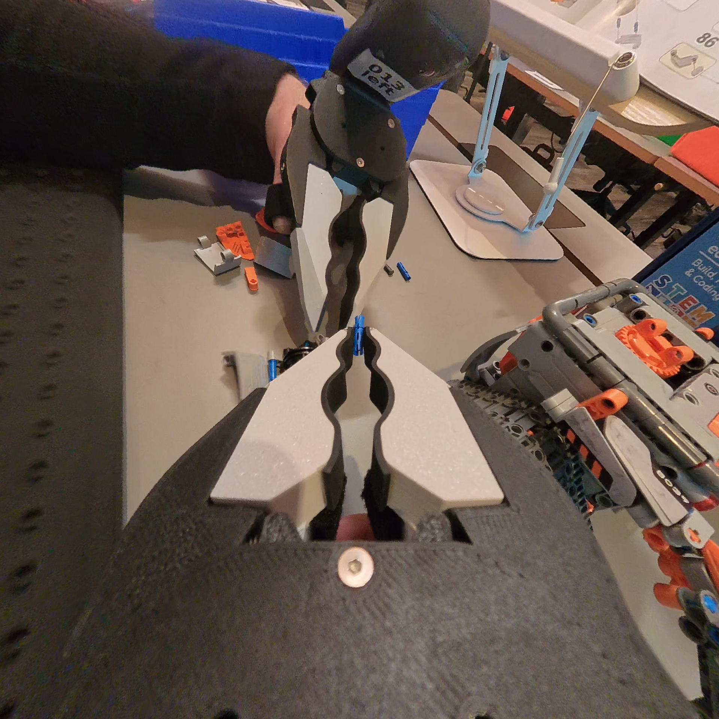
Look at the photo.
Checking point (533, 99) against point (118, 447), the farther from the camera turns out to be point (533, 99).
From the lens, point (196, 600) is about 4.5 cm away.
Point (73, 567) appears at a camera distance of 12.8 cm.
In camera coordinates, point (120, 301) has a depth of 21.9 cm.
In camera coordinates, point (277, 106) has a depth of 23.5 cm.
